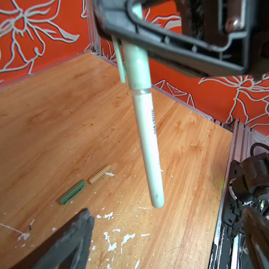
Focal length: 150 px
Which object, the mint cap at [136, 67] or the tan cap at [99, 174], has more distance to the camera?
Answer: tan cap
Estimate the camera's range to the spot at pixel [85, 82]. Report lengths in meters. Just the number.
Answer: 0.60
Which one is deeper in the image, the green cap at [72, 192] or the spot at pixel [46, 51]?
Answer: spot at pixel [46, 51]
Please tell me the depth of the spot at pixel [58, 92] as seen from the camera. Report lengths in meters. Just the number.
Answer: 0.55
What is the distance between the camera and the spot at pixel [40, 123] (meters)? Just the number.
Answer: 0.47
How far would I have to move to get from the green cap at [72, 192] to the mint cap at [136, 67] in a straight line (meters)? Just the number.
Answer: 0.35
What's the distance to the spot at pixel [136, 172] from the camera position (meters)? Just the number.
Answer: 0.41
